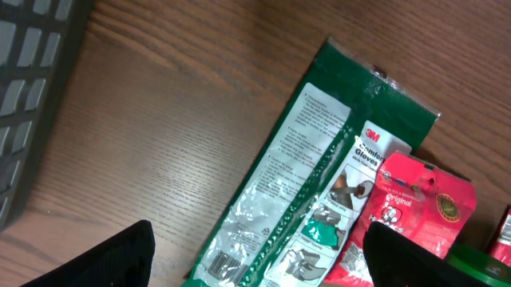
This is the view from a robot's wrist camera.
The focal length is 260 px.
Input: To slide the packet at <352, 119> to the nearest side edge of the photo, which way should it move, left or right?
Output: right
Input: If the packet at <352, 119> were pushed to the right in the image, would it end up nearer the photo's centre?
Output: no
